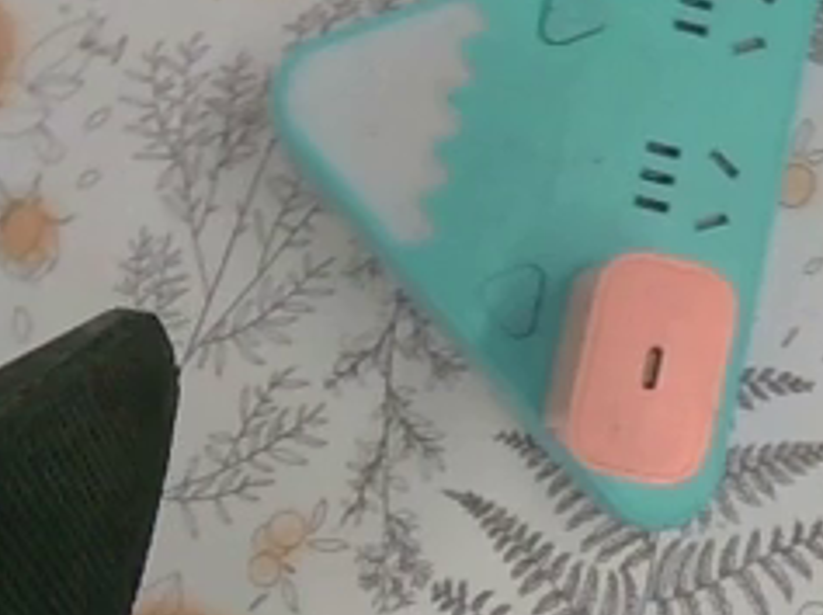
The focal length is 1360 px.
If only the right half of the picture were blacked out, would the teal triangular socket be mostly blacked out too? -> yes
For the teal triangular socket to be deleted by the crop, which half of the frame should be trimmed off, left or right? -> right
